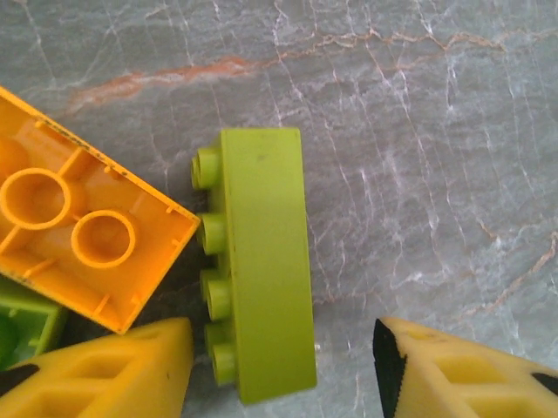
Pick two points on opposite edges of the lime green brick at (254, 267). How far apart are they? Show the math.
True size ≈ 6.3 cm
Endpoints: (244, 129), (265, 400)
Size in the image = √((265 - 244)² + (400 - 129)²) = 272 px
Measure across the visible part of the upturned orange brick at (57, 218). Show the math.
True size ≈ 3.2 cm
Endpoints: (16, 281), (101, 153)
Size in the image = √((101 - 16)² + (281 - 153)²) = 154 px
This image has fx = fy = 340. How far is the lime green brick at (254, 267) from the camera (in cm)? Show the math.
Depth = focal length · true size / size in the image = 340 · 6.3 / 272 = 7.9 cm
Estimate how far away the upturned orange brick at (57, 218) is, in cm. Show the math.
Depth = focal length · true size / size in the image = 340 · 3.2 / 154 = 7.1 cm
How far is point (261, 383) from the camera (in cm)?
7.9
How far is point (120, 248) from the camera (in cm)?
8.3
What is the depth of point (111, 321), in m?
0.08
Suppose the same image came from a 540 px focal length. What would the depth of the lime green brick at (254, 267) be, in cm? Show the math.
Depth = focal length · true size / size in the image = 540 · 6.3 / 272 = 12.5 cm
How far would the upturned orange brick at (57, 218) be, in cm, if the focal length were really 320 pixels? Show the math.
Depth = focal length · true size / size in the image = 320 · 3.2 / 154 = 6.6 cm
